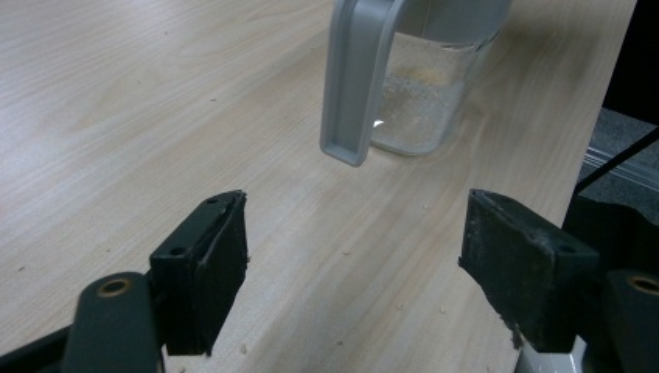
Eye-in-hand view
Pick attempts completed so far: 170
1. How far back from the lens is the surface at (465,191)? A rough figure will do. Say it as you would aloud.
One hundred seventy-seven millimetres.
2. How far into the scene is the surface at (446,350), counting from the camera? A rough figure will do. Say it as you would aloud.
One hundred twenty-eight millimetres.
3. Find the distance between the grey handle at pixel (358,86) and the camera. A rough figure will do. Say it as you would aloud.
One hundred twenty-nine millimetres.
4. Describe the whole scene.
A pale wood-look table fills most of the view, with a clear container with a grey handle standing near the top. Two black gripper fingers come in from the lower left and right. Small crumbs are scattered on the table, and a dark area with some floor shows beyond its edge on the right.
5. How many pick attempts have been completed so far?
170 pick attempts
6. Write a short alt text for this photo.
A robot gripper's black fingers reach over a wooden table towards a clear container with a grey handle.
7. Along the viewing direction, how far away is the jug at pixel (423,100)? A rough figure will do. Say it as you would aloud.
One hundred fifty-nine millimetres.
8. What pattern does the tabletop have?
It has a light wood grain pattern with fine streaks.
